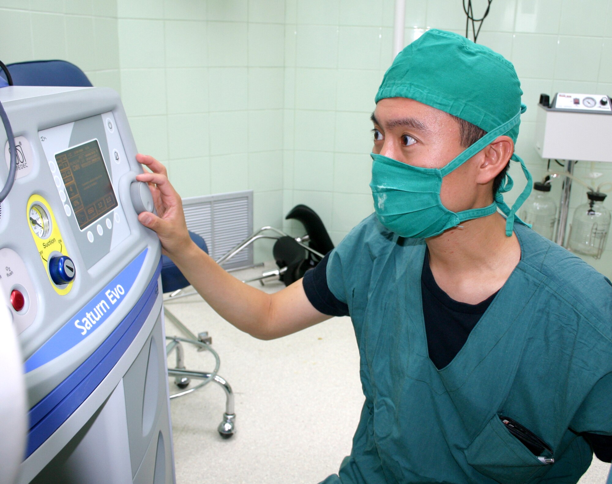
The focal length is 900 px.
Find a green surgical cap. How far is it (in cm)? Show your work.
Location: (456, 79)
Edge pixels: (394, 60), (520, 100)
Size in pixels = sqrt((520 - 394)**2 + (100 - 60)**2) = 132 px
Physical size ~ 19.8 cm
Depth = focal length * physical size / size in pixels = 900 * 19.8 / 132 = 135.0 cm
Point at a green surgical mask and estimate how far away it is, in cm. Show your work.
Location: (423, 187)
Edge pixels: (374, 203), (530, 175)
Size in pixels = sqrt((530 - 374)**2 + (203 - 175)**2) = 158 px
Physical size ~ 24.4 cm
Depth = focal length * physical size / size in pixels = 900 * 24.4 / 158 = 139.0 cm
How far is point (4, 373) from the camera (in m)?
0.831
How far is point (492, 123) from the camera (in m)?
1.349
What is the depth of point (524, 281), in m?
1.355
